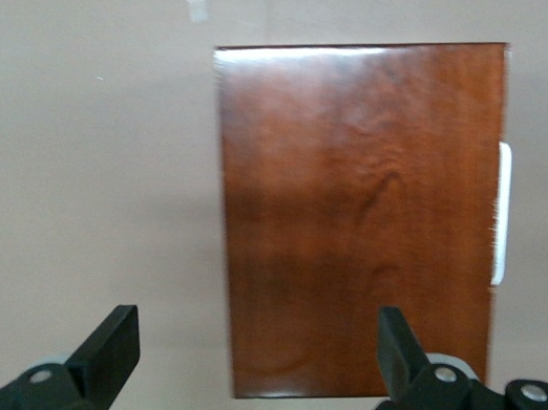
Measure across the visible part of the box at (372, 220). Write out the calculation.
Real span ≈ 25.0 cm
Edges: (223, 223), (494, 218)
Span in the image = √((494 - 223)² + (223 - 218)²) = 271 px
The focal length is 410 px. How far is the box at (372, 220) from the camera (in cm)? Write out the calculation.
Distance from the camera = focal length × real span / span in the image = 410 × 25.0 / 271 = 37.8 cm
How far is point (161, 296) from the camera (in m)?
0.608
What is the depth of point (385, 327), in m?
0.135
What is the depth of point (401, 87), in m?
0.357
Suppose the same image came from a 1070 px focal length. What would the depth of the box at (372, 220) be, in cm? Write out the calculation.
Distance from the camera = focal length × real span / span in the image = 1070 × 25.0 / 271 = 98.7 cm
